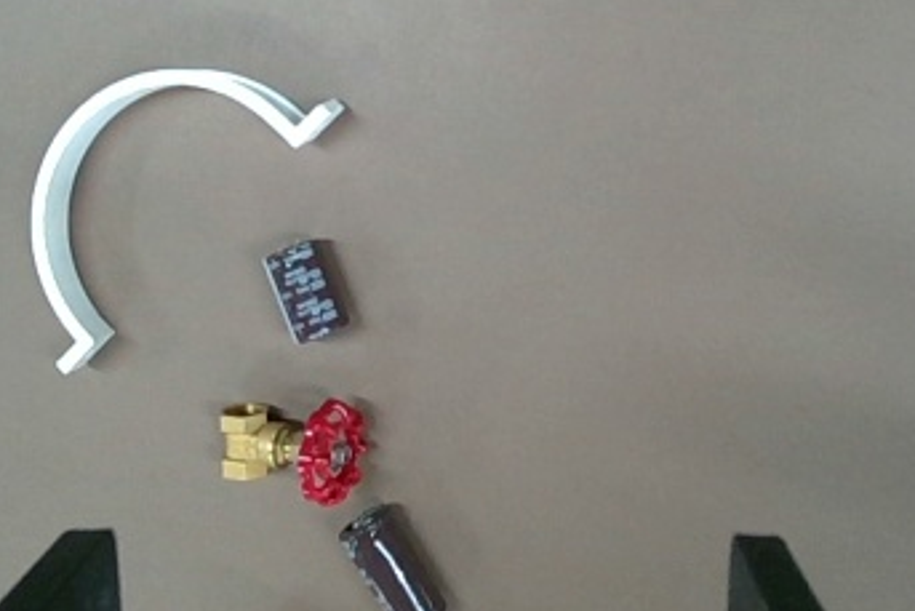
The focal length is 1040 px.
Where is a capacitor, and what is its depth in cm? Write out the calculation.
Location: (393, 569)
Endpoints: (369, 583), (426, 555)
Apparent size = √((426 − 369)² + (583 − 555)²) = 64 px
Actual size ≈ 3.4 cm
Depth = focal length × actual size / apparent size = 1040 × 3.4 / 64 = 55.2 cm
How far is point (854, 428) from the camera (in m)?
0.510
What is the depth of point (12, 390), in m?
0.564
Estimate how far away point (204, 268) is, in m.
0.543
